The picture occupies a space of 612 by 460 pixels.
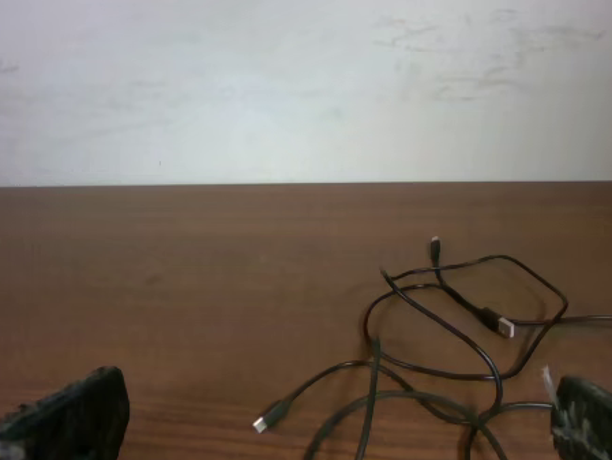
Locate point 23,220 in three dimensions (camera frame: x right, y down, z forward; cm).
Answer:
(-37.1, -1.3, 61.4)

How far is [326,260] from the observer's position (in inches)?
18.12

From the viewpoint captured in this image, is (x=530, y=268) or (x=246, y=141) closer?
(x=530, y=268)

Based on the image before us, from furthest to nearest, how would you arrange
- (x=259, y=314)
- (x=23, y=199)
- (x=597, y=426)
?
(x=23, y=199) → (x=259, y=314) → (x=597, y=426)

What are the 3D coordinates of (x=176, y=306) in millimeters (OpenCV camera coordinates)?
(-117, 70, 415)

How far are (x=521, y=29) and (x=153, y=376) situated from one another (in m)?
0.533

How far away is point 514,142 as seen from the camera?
1.858 feet

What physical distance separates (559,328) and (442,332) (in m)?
0.094

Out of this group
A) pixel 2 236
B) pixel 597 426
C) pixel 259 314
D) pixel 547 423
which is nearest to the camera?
pixel 597 426

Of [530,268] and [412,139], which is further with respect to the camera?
[412,139]

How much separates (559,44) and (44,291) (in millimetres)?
631

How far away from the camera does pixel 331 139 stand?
1.995 feet

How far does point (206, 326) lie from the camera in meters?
0.385

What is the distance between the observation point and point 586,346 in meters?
0.318

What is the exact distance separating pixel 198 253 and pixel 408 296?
23.6 centimetres

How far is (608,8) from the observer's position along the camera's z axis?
1.559ft

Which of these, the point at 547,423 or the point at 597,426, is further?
the point at 547,423

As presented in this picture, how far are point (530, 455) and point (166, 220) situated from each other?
472mm

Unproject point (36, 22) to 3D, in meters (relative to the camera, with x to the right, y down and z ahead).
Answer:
(-0.349, -0.270, 0.603)

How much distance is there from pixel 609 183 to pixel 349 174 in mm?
353

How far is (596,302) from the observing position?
359mm

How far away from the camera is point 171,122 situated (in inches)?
25.06

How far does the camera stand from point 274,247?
493mm
